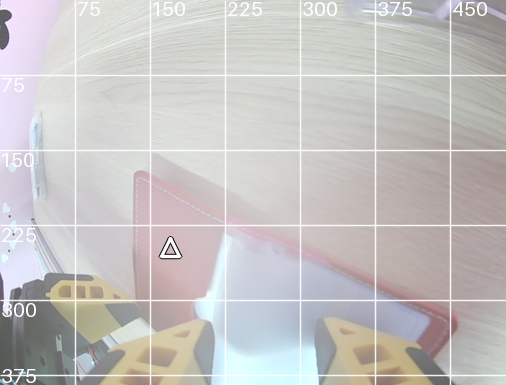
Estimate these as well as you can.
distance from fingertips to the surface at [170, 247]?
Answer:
2.4 inches
